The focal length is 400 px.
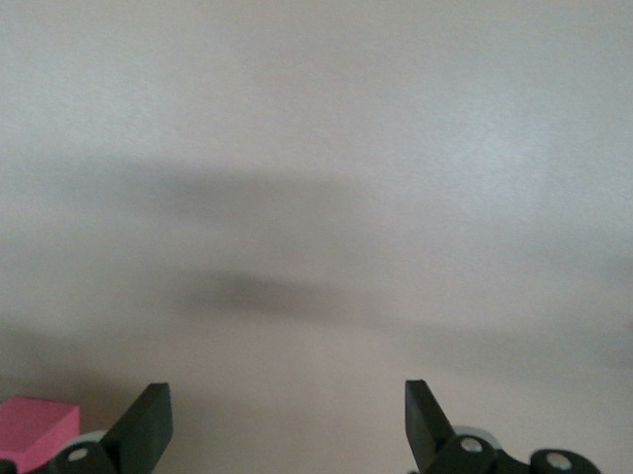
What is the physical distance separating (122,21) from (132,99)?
54mm

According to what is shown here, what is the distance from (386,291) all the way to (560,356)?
14.0cm

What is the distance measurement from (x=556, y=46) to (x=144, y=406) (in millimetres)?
313

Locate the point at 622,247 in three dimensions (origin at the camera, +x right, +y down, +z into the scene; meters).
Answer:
(0.217, 0.007, 0.281)

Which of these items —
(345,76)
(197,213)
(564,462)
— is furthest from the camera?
(197,213)

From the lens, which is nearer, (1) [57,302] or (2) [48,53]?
(2) [48,53]

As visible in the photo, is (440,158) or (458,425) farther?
(458,425)

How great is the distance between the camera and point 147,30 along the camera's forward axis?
28.4 cm

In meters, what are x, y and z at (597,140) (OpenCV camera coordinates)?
(0.192, -0.066, 0.271)

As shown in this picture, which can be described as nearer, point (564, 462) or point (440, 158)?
point (564, 462)

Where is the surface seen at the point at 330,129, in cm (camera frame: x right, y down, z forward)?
(1.0, -7.7, 28.4)

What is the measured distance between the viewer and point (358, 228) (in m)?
0.294

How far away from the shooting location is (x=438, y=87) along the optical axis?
274 mm

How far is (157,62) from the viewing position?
0.287 meters

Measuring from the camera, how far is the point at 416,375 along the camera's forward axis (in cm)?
30.8

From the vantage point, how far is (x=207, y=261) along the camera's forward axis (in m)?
0.307

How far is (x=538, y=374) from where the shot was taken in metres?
0.300

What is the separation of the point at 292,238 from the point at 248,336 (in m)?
0.087

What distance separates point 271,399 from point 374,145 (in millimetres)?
215

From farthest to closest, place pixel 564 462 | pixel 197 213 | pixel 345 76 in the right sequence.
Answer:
1. pixel 197 213
2. pixel 345 76
3. pixel 564 462

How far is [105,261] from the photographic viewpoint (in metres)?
0.313

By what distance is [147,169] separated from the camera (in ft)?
0.984

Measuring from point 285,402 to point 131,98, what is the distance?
0.263 metres
